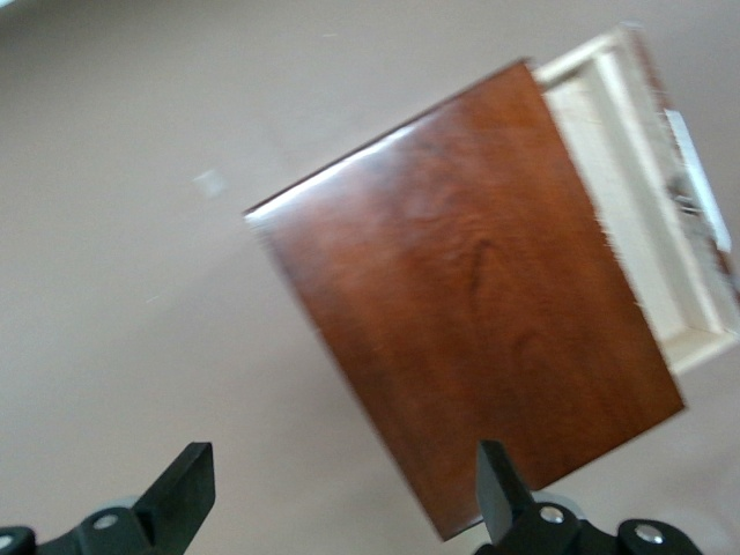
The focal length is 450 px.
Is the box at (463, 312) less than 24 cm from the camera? nope
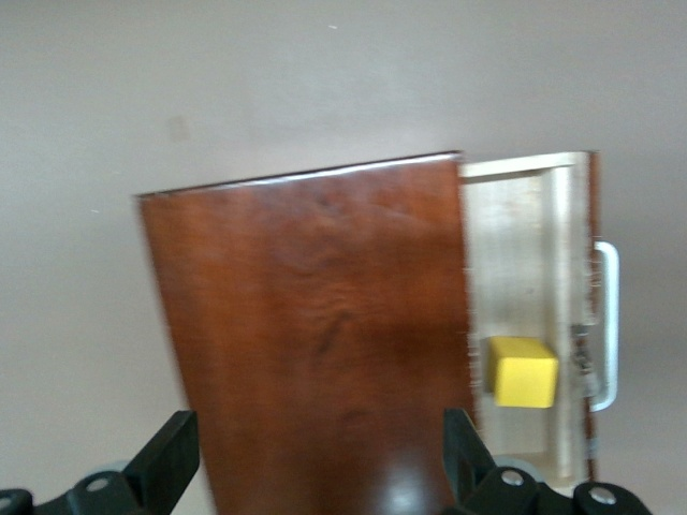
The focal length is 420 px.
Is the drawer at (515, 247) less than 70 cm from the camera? yep
